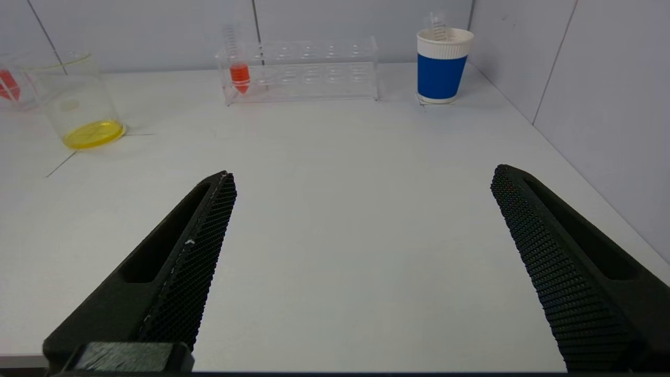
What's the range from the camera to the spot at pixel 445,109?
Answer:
49.1 centimeters
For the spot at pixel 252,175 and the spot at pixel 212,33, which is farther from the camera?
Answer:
the spot at pixel 212,33
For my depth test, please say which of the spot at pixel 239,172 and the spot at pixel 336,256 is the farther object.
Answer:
the spot at pixel 239,172
